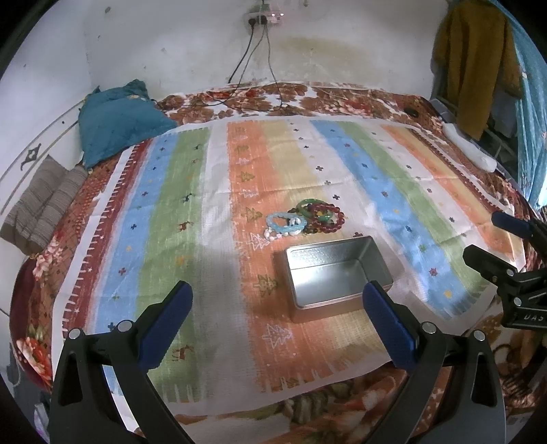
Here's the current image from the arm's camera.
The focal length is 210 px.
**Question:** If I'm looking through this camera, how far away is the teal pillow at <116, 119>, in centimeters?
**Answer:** 54.4 centimetres

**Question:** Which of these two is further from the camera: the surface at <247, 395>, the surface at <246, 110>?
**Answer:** the surface at <246, 110>

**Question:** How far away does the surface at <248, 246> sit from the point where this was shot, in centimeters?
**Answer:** 36.2 centimetres

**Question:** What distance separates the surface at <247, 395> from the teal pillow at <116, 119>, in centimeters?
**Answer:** 90.7 centimetres

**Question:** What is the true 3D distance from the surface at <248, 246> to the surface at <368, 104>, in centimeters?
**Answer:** 99.3 centimetres

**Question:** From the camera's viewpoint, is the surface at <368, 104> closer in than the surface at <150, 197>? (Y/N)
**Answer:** N

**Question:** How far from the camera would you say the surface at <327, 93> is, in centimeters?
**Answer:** 89.1 centimetres

